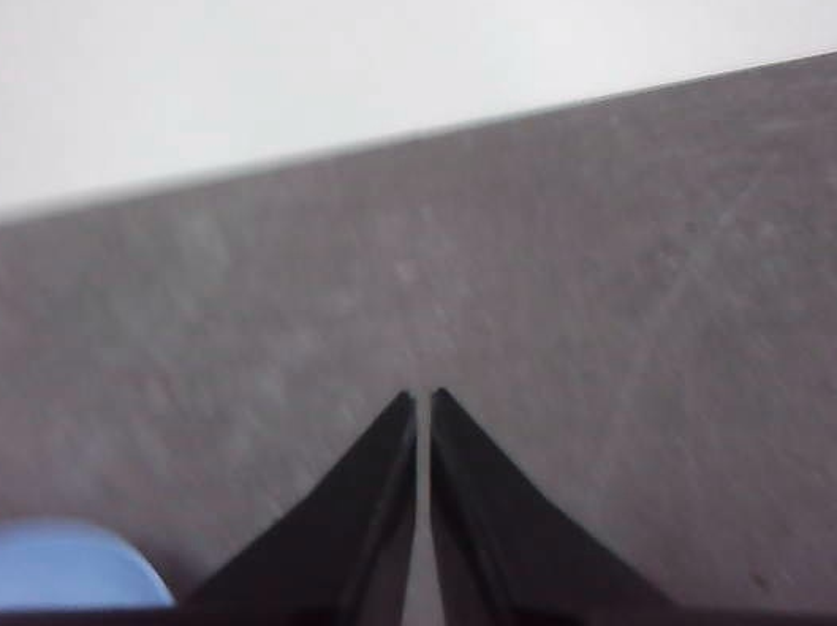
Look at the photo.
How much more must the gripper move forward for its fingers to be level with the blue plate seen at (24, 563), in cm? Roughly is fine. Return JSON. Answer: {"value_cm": 13}
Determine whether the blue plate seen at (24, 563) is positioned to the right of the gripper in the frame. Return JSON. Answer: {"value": false}
